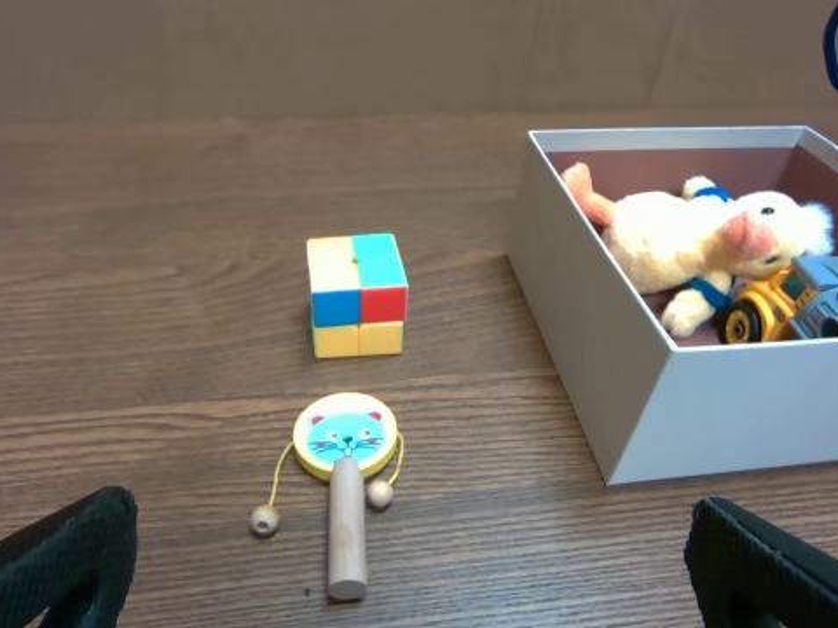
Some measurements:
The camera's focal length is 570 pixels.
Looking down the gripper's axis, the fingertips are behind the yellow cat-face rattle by 5.6 inches.
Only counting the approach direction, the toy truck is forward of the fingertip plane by 7.1 inches.
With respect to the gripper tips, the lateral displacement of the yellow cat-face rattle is 1.2 inches left.
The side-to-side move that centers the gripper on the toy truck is 8.0 inches right.
